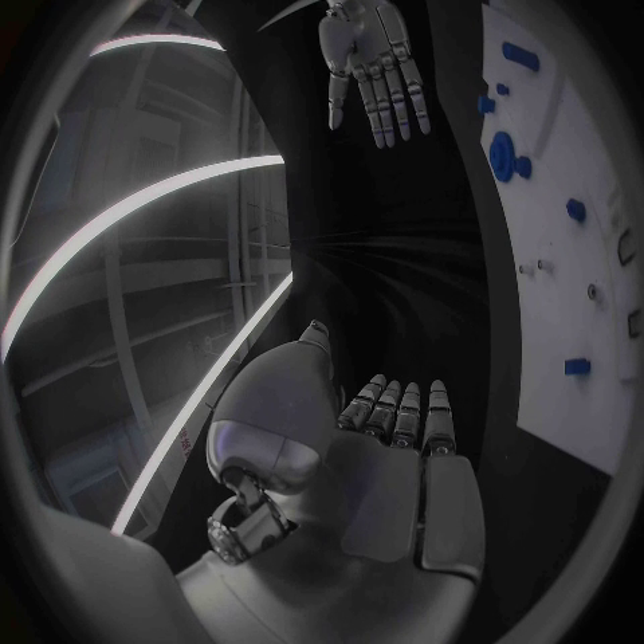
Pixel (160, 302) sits 1.55 m from the camera.
